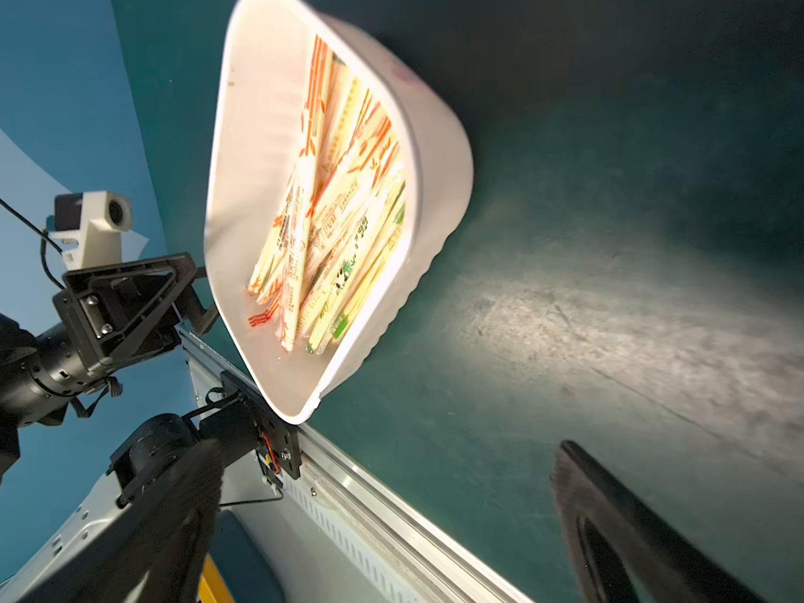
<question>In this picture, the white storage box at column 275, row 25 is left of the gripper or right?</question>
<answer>That's left.</answer>
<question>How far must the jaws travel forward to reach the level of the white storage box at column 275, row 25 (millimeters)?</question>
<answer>The white storage box at column 275, row 25 is 195 mm ahead.</answer>
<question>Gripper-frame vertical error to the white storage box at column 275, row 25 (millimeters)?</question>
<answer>You'd move 113 mm up.</answer>
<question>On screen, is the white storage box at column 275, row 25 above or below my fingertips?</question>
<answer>In the photo, the white storage box at column 275, row 25 is above the fingertips.</answer>
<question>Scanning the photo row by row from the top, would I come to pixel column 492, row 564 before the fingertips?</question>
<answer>No.</answer>
